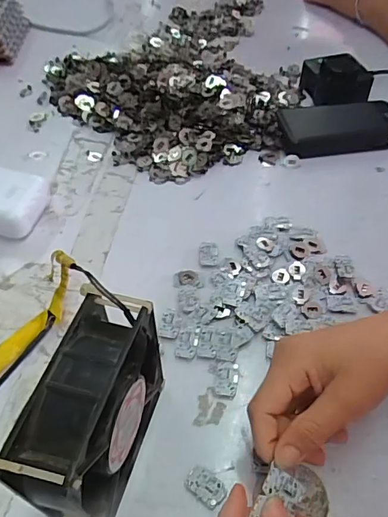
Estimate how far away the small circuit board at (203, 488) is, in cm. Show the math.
Edge pixels: (190, 471), (222, 502)
Actual size ~ 3.3 cm
Size in pixels = sqrt((222 - 190)**2 + (502 - 471)**2) = 45 px
Focal length ~ 450 px
Distance from the camera = focal length * actual size / size in pixels = 450 * 3.3 / 45 = 33.0 cm
